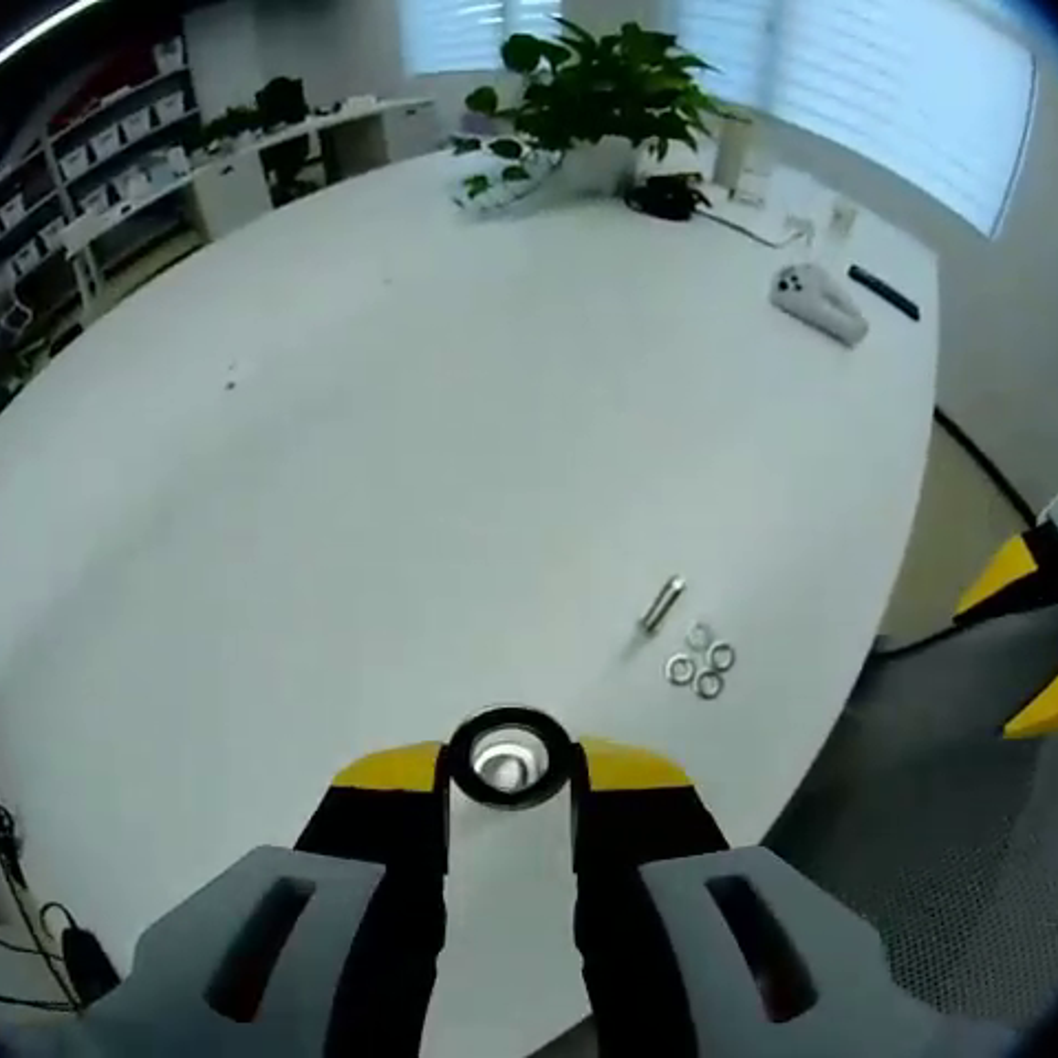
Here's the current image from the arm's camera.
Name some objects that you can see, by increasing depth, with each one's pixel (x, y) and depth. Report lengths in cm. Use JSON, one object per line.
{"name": "metal nut", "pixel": [708, 684], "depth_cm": 25.7}
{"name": "metal nut", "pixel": [682, 668], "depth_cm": 26.3}
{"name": "metal bolt", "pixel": [651, 620], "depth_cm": 26.5}
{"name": "metal nut", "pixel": [721, 655], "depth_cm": 26.5}
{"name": "white game controller", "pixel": [805, 292], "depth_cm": 43.1}

